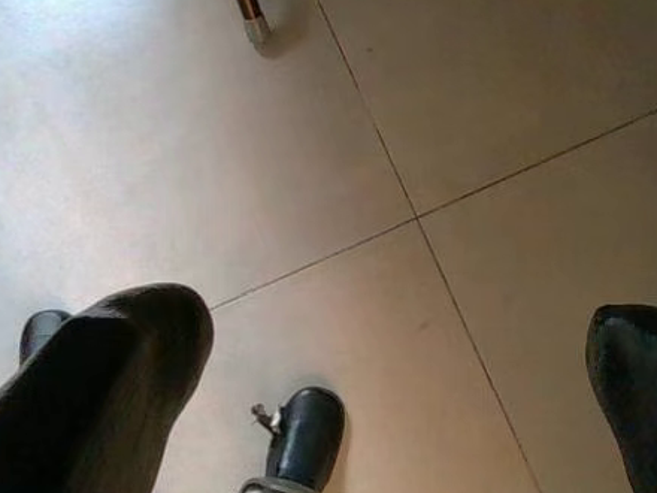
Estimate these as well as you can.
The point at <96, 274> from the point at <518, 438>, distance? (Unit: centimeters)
Around 49.4 cm.
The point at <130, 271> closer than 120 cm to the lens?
yes
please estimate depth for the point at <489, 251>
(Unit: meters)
Close to 0.643 m.
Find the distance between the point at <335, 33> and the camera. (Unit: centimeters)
Close to 66.5 cm.
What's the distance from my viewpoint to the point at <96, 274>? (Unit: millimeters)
The depth is 676 mm.
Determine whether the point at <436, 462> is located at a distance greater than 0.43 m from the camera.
yes
